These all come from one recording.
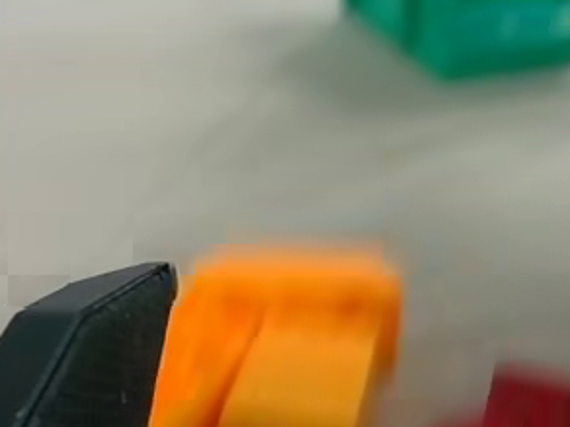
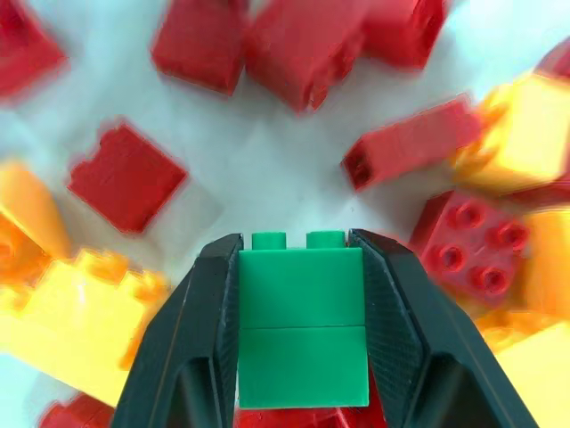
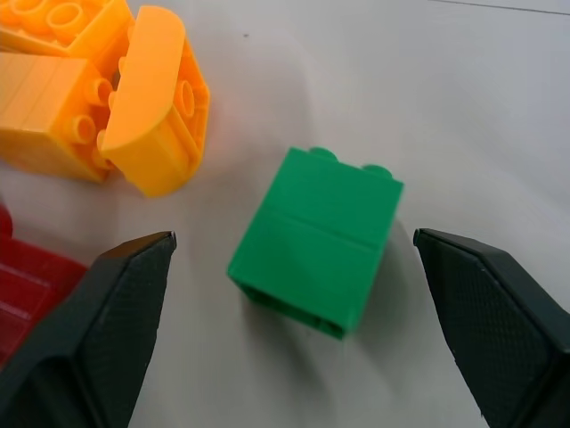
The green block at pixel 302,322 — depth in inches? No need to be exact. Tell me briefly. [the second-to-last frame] Approximately 3 inches.
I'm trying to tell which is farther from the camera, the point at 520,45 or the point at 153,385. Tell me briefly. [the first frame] Probably the point at 520,45.
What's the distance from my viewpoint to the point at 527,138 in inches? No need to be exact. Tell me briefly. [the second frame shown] It's roughly 4 inches from the lens.
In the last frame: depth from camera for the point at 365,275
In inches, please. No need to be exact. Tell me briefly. Maybe 3 inches.
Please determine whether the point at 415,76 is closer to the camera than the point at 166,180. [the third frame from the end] No
